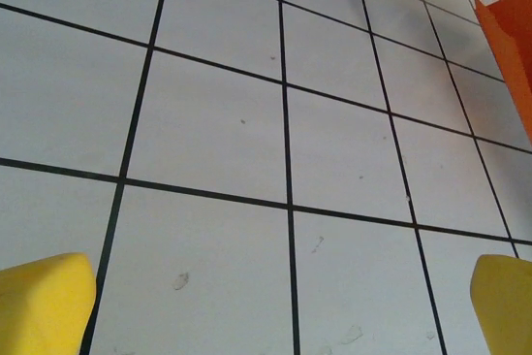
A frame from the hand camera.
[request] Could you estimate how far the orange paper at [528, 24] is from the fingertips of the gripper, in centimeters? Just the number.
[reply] 32.4
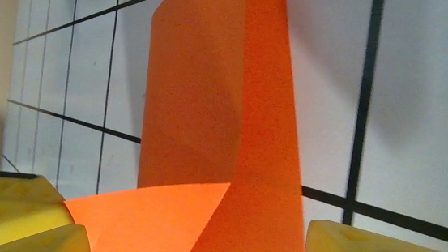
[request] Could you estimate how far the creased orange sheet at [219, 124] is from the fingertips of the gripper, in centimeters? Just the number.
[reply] 5.3
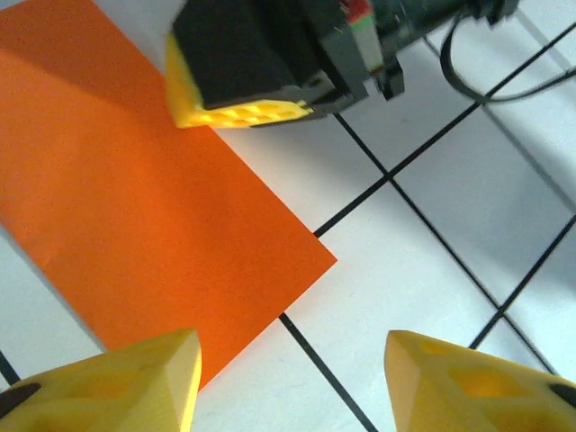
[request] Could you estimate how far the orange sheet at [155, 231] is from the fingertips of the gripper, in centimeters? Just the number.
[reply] 10.1
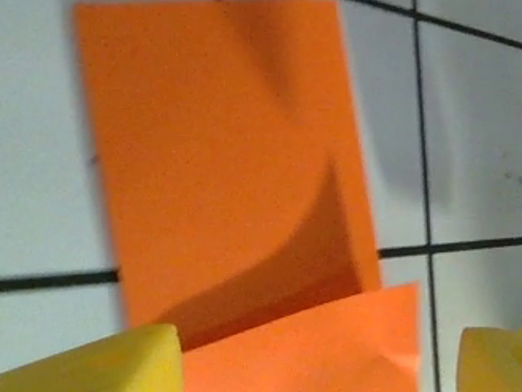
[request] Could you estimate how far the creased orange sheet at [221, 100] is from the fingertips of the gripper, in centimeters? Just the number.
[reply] 11.8
